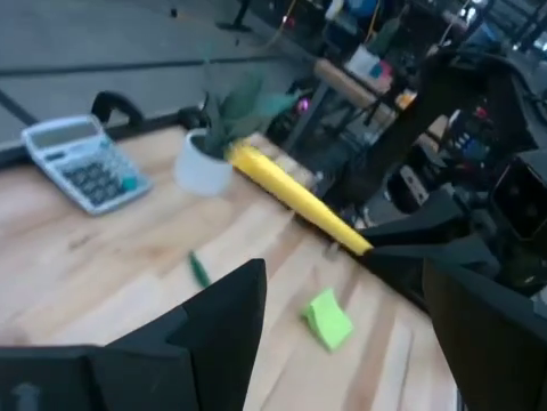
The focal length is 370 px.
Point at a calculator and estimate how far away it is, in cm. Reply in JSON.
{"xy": [73, 150], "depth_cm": 53.9}
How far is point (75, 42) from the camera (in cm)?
264.3
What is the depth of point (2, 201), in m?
0.453
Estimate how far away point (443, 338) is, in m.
0.093
